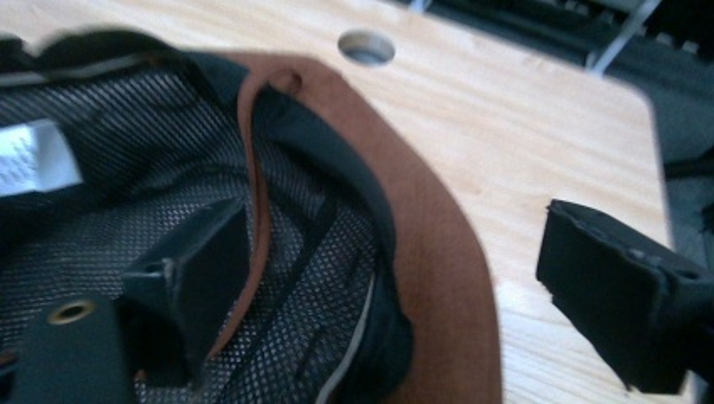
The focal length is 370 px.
Seen from the camera, the spot at (186, 42) lies at a depth of 28.6 cm.
The z-distance from the camera to the spot at (672, 362) is 6.5 cm.
Along the camera's viewing axis, the spot at (642, 39) is 166.1 cm out.
The z-distance from the camera to the spot at (221, 265) is 7.9 cm.
From the lens, the spot at (657, 85) is about 146.0 cm away.
